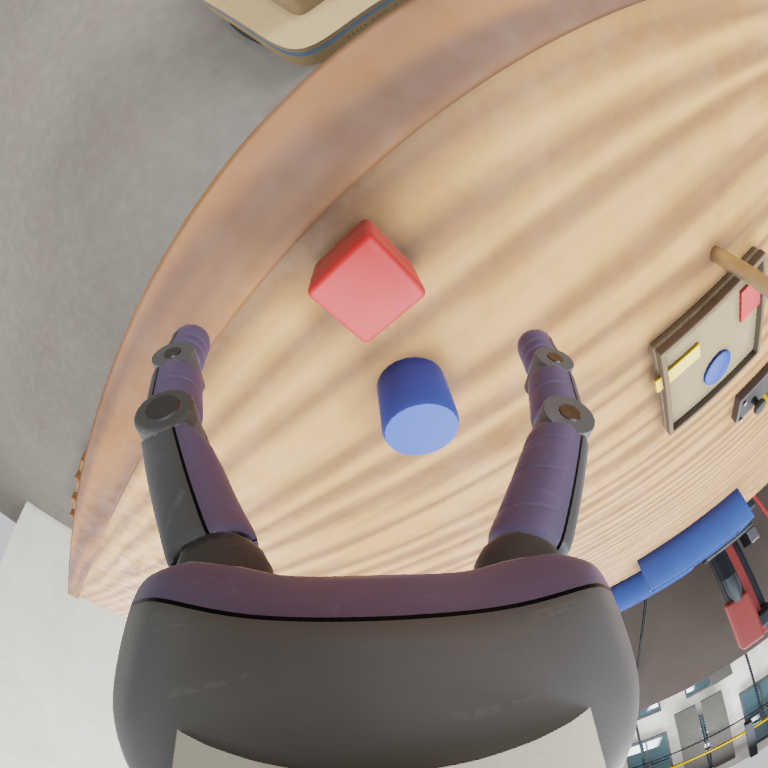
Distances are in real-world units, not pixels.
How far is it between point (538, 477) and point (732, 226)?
412 mm

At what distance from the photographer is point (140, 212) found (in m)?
0.80

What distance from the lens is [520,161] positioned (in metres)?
0.18

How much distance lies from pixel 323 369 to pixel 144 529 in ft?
1.57

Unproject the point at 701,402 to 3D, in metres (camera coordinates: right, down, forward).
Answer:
(0.470, 0.027, 0.342)

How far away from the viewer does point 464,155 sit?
17.7 cm

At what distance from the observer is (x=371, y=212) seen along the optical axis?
19.8 centimetres

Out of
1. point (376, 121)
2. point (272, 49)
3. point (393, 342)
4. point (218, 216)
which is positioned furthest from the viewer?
point (272, 49)

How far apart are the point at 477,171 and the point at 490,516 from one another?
1.488ft

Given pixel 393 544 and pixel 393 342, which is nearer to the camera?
pixel 393 342

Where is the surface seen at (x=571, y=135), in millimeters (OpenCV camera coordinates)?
(130, -173, 164)

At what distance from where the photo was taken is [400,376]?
257 mm

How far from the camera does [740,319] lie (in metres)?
0.25

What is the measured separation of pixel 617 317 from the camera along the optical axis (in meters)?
0.26

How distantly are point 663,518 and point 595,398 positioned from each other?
31.63 inches

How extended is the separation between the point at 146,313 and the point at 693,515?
1.57m

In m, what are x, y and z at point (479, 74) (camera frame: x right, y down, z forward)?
(0.055, -0.179, 0.131)

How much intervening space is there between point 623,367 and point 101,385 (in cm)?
182.1

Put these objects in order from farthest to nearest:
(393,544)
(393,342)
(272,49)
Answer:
(272,49) > (393,544) > (393,342)

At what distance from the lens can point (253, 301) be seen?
229 millimetres

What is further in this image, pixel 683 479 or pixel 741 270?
pixel 683 479

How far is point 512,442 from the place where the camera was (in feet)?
1.17

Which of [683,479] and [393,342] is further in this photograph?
[683,479]
